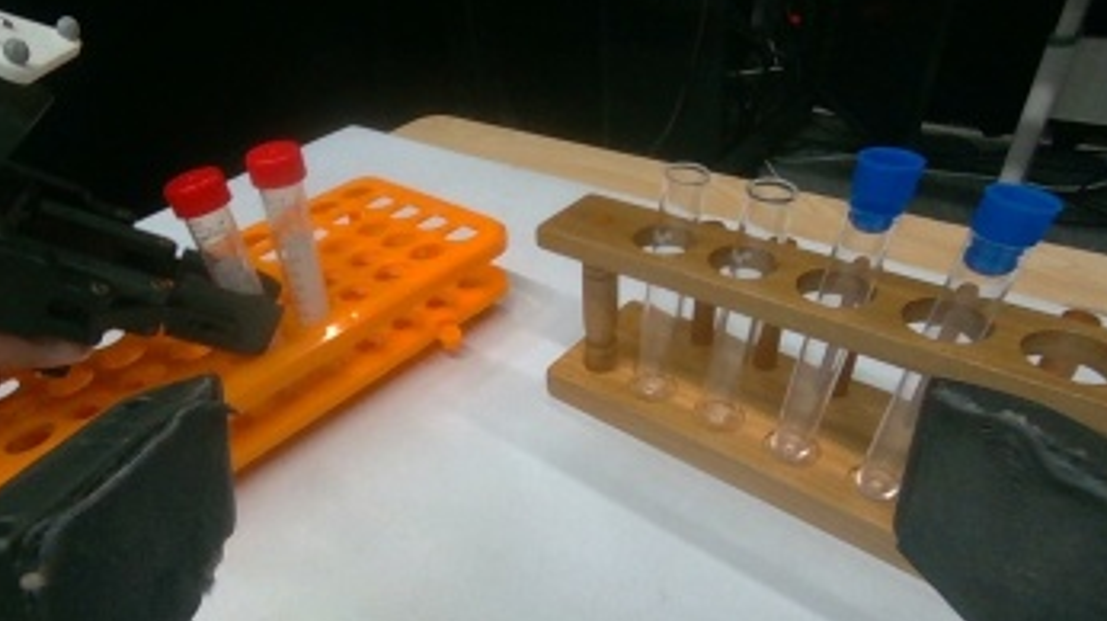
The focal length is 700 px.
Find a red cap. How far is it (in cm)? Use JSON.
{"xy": [273, 158], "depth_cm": 25.3}
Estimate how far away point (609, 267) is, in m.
0.248
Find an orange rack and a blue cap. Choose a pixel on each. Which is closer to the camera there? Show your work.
Orange rack: at (411, 248), depth ≈ 34.0 cm
Blue cap: at (891, 164), depth ≈ 18.5 cm
Comparison: 18.5 < 34.0
Closer: blue cap
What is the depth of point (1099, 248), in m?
1.418
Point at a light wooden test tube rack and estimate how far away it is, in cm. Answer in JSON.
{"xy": [1041, 347], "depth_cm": 18.6}
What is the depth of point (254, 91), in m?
1.226
